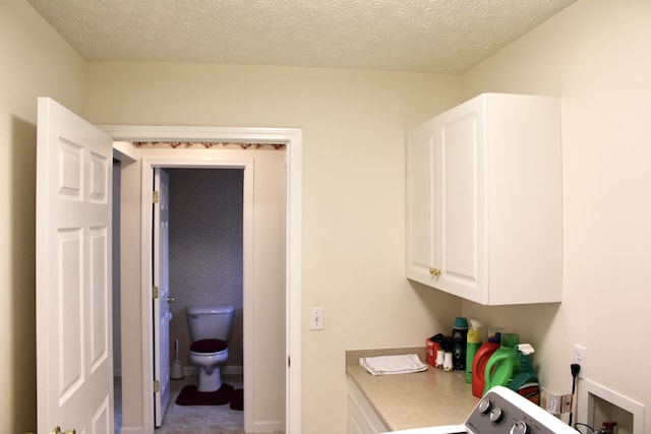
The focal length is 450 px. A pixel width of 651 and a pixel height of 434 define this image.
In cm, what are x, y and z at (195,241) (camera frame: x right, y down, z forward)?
(-138, 26, 477)

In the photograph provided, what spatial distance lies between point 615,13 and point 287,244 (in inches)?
63.4

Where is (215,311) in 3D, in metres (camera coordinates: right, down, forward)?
(-1.10, 0.95, 4.49)

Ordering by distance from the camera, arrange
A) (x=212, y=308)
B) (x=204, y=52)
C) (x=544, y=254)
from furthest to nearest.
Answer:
(x=212, y=308), (x=204, y=52), (x=544, y=254)

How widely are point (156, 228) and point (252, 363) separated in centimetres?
126

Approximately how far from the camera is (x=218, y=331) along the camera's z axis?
455 cm

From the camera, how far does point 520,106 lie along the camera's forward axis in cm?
165

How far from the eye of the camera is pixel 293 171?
2.25m

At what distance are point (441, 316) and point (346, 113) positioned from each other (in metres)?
1.20

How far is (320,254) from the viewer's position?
229 centimetres

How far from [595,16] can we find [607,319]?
100 cm

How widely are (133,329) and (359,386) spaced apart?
1927 mm

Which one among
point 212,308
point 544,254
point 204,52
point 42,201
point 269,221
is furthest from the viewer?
point 212,308

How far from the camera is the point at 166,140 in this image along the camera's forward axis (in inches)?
86.4

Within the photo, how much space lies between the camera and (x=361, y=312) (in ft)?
7.63

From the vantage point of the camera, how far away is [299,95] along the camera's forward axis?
2.27m

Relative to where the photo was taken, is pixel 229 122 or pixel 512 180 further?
pixel 229 122

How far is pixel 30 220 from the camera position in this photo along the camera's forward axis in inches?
63.6

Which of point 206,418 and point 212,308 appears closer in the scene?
point 206,418

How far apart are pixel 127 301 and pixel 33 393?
1644mm

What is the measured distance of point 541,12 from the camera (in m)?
1.66

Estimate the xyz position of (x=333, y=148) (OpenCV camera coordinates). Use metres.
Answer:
(0.04, -0.35, 2.30)
